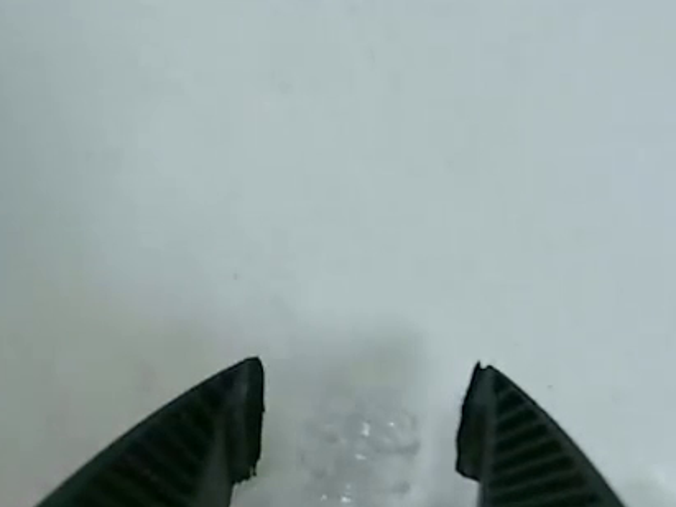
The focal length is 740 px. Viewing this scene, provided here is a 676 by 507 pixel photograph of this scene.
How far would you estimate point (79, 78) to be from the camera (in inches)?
6.72

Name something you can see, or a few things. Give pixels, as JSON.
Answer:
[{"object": "clear bottle", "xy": [349, 479]}]

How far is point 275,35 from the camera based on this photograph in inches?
6.35

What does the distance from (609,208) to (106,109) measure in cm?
11.0

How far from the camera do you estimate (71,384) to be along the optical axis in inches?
6.73

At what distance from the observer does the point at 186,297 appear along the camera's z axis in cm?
16.5

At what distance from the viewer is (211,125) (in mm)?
164

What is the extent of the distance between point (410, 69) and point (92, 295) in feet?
0.285

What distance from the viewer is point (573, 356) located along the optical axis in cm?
14.9

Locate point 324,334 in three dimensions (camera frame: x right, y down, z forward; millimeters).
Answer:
(-3, 17, 158)

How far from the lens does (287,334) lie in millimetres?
160

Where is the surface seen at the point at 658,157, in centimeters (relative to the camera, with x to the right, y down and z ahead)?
(6.1, -1.8, 14.6)

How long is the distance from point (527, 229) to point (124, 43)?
3.82 inches

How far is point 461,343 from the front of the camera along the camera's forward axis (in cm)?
15.3
